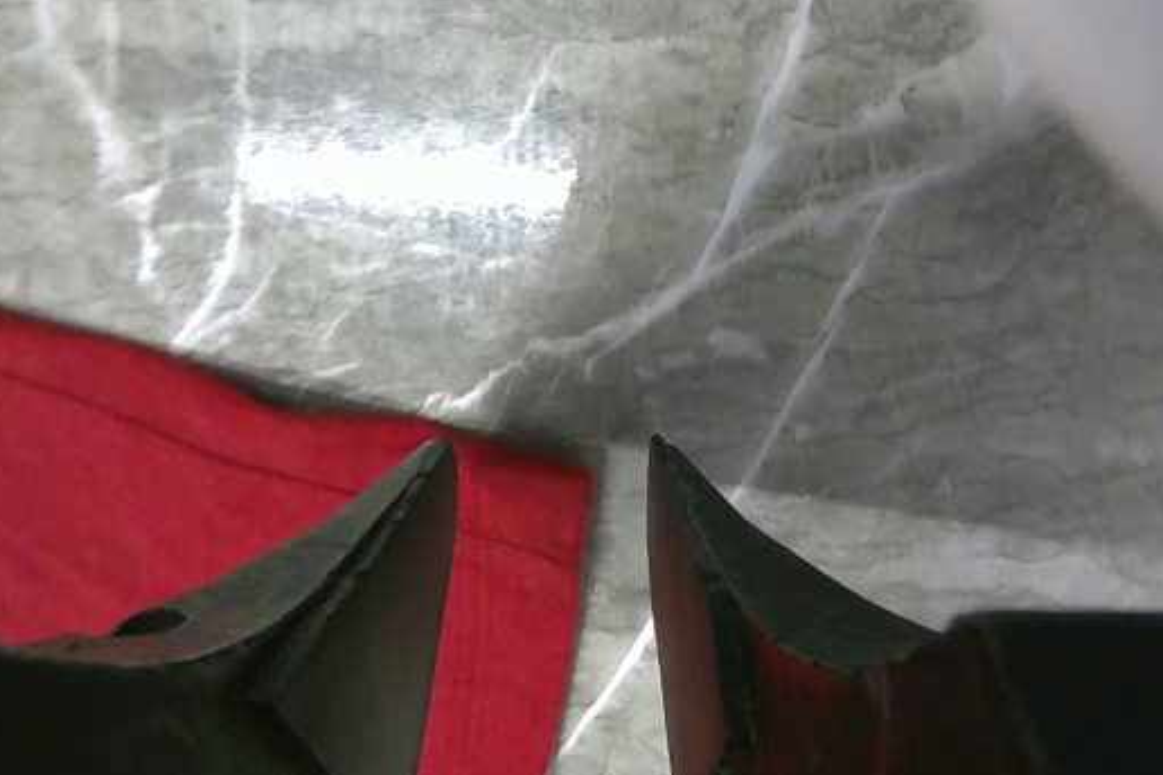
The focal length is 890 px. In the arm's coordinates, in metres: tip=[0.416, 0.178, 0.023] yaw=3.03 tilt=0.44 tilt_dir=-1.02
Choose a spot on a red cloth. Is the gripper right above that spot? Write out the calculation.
Red cloth: at (48, 480)
Spot straight below the gripper: (563, 434)
Error right in the image ≈ -0.123 m
Error up in the image ≈ -0.035 m
Image right, in the arm's axes = (cos(yaw), sin(yaw)) = (cos(3.03), sin(3.03)) = (-0.994, 0.111)
Image up, in the arm's axes = (-sin(yaw), cos(yaw)) = (-0.111, -0.994)
Move = error right · image right + error up · image up = -0.123 · (-0.994, 0.111) + (-0.035) · (-0.111, -0.994) = (0.126, 0.021) m
Target = tip + move = (0.416, 0.178) + (0.126, 0.021) = (0.542, 0.199) m
Distance to move = √(0.126² + 0.021²) = 0.128 m
Lined up (within 0.02 m)? 0.128 ≥ 0.02, so no
